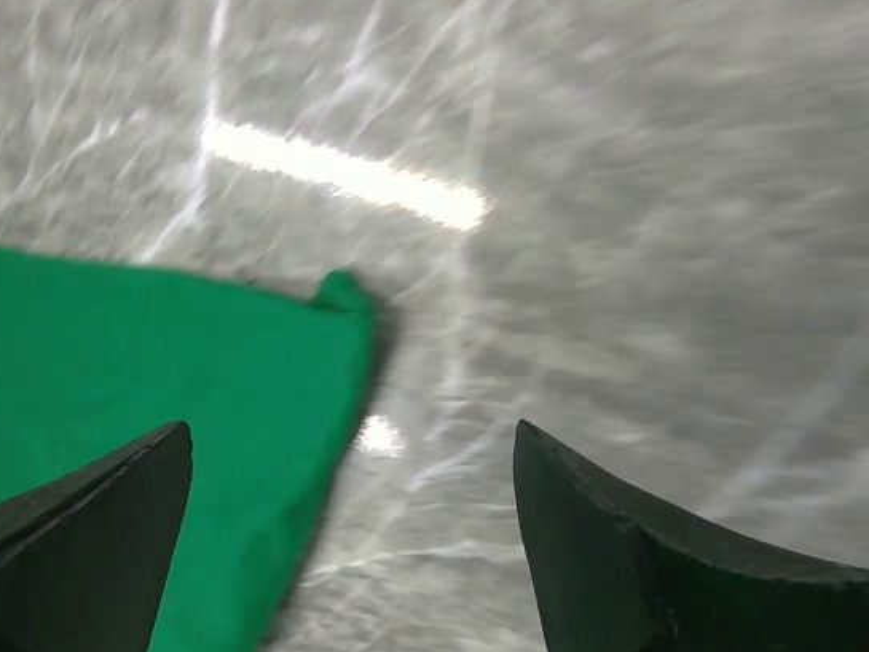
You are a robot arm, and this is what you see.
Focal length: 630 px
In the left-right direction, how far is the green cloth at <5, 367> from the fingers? It comes to 17.0 centimetres left.
